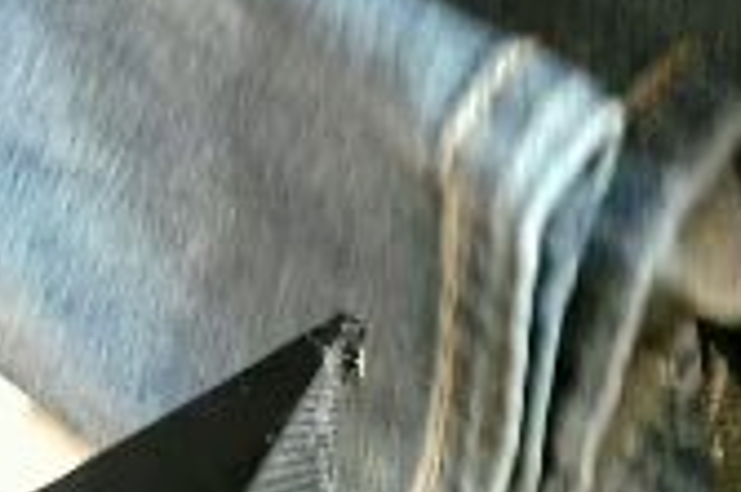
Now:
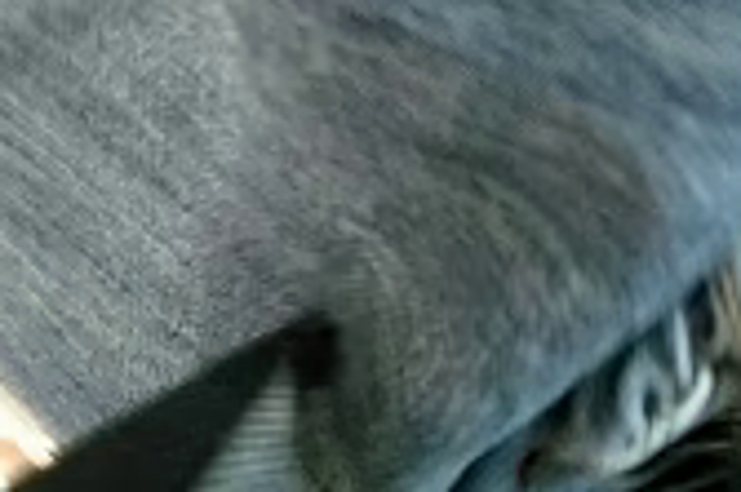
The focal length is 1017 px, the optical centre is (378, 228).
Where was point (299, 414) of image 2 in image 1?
on the gripper
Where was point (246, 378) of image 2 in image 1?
on the gripper
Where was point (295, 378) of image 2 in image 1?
on the gripper
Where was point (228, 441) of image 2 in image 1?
on the gripper
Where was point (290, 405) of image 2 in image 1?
on the gripper
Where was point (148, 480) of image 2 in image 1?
on the gripper
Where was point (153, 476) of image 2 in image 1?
on the gripper
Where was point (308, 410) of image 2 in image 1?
on the gripper
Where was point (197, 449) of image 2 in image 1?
on the gripper
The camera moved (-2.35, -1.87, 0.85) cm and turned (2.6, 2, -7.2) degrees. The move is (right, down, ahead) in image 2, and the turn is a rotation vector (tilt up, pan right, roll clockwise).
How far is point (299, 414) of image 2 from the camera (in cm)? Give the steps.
In image 1: it moves with the camera, so can't triangulate
Depth by eye ≈ 14.8 cm
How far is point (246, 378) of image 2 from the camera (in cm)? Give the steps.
In image 1: it moves with the camera, so can't triangulate
Depth by eye ≈ 13.9 cm
